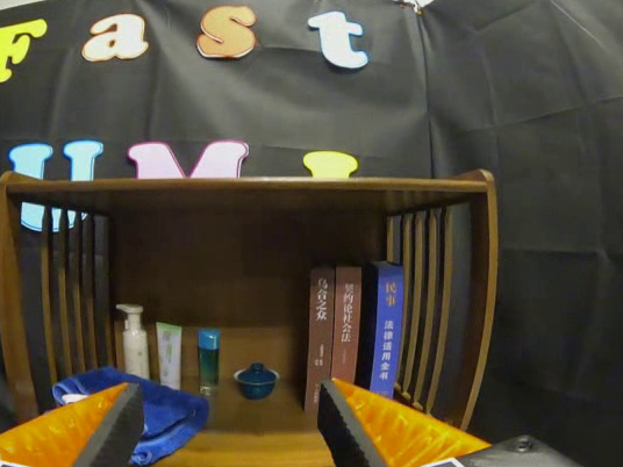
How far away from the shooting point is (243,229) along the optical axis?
0.696m

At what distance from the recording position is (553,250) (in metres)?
0.784

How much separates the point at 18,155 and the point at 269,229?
0.873 metres

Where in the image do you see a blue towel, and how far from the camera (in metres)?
[166,412], 0.408 metres

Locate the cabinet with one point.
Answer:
(242,261)

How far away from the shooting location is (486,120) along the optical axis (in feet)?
3.338

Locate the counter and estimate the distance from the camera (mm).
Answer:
[257,450], 415 mm

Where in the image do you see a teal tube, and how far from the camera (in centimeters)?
[208, 360], 59.7 centimeters

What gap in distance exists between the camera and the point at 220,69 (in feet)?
3.372

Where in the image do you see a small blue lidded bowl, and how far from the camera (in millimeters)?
[256, 380], 571 millimeters

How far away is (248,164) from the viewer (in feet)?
3.363

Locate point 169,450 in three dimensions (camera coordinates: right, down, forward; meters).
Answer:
(-0.157, 0.308, 0.370)

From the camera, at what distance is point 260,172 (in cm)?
103.0

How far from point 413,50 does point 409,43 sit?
3.6 centimetres

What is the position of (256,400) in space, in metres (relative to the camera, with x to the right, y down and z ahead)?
(-0.080, 0.320, 0.576)

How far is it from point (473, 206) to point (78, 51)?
1.249 m

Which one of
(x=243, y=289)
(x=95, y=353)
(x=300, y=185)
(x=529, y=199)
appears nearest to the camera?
(x=300, y=185)

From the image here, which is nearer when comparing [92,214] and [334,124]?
[92,214]

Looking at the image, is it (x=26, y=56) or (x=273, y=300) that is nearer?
(x=273, y=300)

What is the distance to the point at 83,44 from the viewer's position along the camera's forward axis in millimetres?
943

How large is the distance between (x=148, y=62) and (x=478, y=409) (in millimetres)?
1531

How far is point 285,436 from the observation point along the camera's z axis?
0.459m

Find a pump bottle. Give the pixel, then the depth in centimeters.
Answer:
(135, 343), 57.2 centimeters
